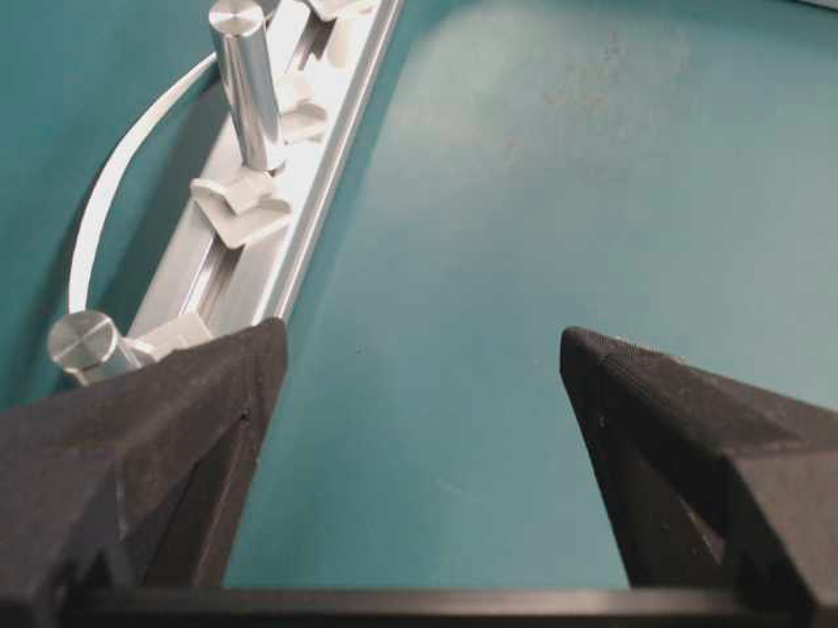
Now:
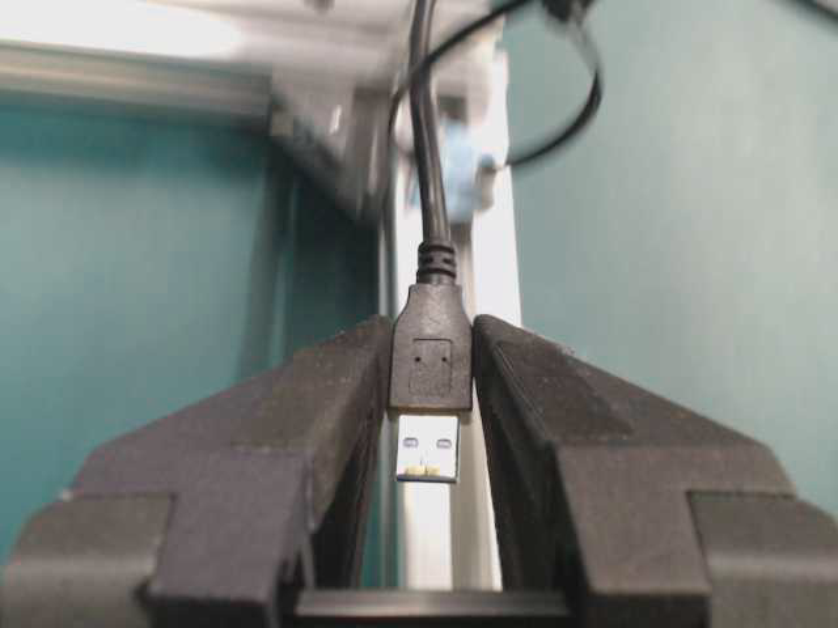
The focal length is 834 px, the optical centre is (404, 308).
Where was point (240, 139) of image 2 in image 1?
out of view
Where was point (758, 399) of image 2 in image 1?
out of view
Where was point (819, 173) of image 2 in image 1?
out of view
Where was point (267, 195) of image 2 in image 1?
out of view
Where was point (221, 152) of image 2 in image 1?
out of view
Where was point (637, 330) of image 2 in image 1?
out of view
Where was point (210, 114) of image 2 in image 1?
out of view
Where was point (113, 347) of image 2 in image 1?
out of view
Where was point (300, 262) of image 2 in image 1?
out of view
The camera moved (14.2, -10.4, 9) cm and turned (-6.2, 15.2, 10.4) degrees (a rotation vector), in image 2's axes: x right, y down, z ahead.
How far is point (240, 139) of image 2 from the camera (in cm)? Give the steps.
Same point in image 1: out of view, so can't triangulate
Estimated depth ≈ 22.3 cm
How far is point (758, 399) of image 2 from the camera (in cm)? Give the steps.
Same point in image 1: out of view, so can't triangulate
Estimated depth ≈ 22.9 cm
